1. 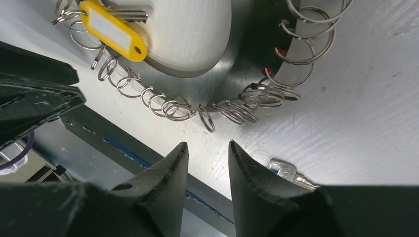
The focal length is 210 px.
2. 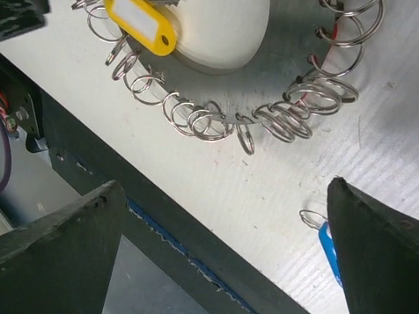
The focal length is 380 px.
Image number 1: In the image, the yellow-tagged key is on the left.
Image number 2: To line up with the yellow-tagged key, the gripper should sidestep left.
